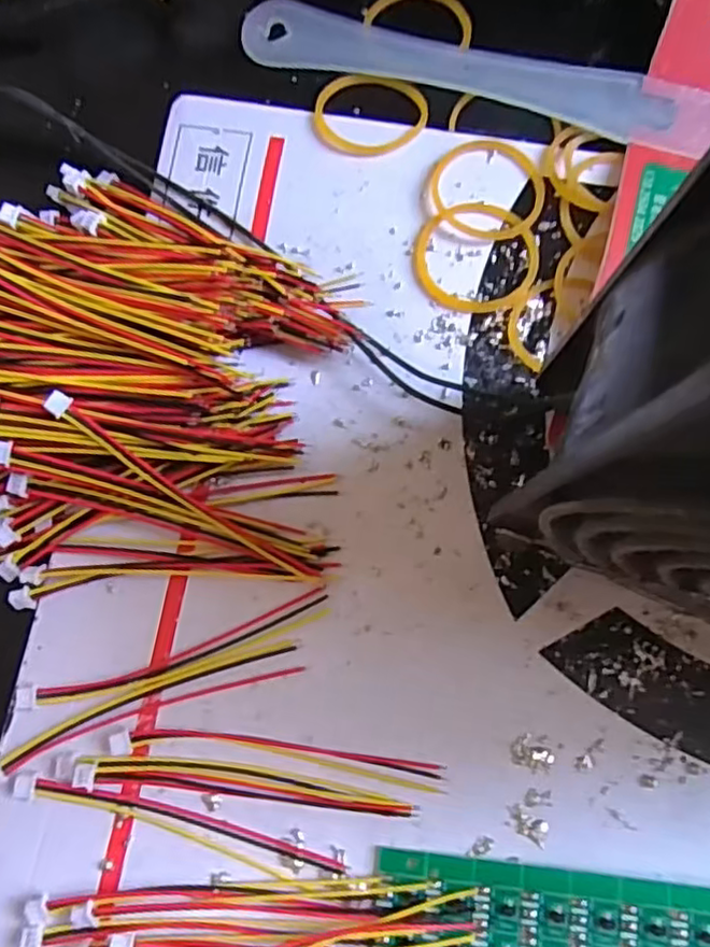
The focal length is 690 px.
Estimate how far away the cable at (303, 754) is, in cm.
15.1
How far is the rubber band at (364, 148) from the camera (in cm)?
18.7
